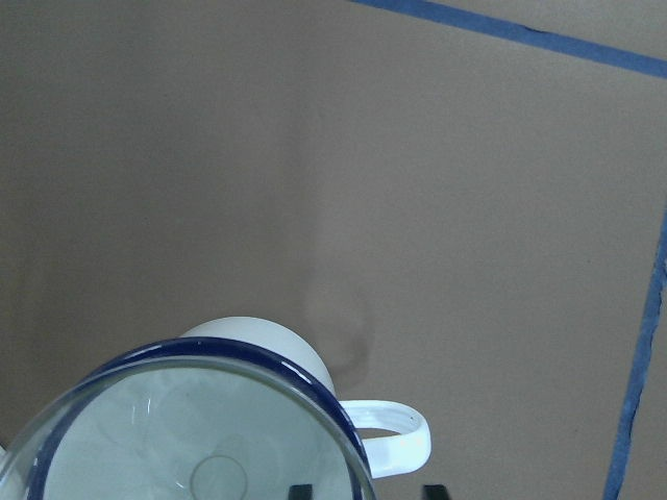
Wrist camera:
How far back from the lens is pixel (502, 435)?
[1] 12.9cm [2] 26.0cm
2
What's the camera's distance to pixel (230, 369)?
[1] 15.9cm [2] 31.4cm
1
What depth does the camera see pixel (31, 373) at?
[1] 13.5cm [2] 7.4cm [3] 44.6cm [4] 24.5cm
4
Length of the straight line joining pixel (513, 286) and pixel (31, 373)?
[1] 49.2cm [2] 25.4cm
2
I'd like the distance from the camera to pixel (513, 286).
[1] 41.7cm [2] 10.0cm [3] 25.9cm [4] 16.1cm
3
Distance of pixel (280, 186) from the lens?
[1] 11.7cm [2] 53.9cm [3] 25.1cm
3
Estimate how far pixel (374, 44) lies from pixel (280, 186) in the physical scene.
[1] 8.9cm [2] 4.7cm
1
